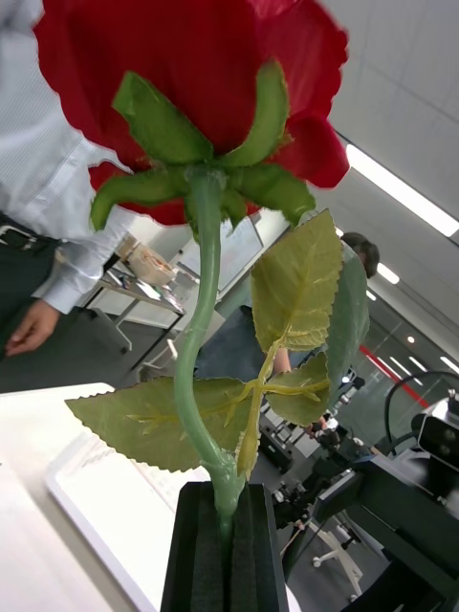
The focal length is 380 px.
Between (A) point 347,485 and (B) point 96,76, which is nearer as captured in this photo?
(B) point 96,76

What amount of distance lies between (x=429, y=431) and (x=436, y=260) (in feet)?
14.882

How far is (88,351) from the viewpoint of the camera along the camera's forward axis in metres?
3.033

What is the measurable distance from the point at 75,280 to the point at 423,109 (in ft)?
9.253

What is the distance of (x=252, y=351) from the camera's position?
1432 millimetres

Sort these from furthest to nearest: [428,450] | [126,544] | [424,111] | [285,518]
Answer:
[424,111], [285,518], [126,544], [428,450]

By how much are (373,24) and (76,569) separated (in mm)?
3087

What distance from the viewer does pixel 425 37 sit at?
2.198 m

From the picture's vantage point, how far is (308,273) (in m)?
0.120

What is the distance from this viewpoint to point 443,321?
18.068 ft

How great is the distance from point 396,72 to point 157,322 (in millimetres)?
3576

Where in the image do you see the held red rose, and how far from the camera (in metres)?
(191,87), 0.090 metres

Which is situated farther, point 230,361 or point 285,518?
point 230,361

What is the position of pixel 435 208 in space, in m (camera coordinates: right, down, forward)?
(1.914, -0.897, 3.424)

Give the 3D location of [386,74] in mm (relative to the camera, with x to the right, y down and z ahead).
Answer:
(1126, -1644, 2623)

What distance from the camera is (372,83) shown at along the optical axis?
2798mm

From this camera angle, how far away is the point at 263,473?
156.62 inches

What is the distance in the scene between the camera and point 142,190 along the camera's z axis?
104 millimetres
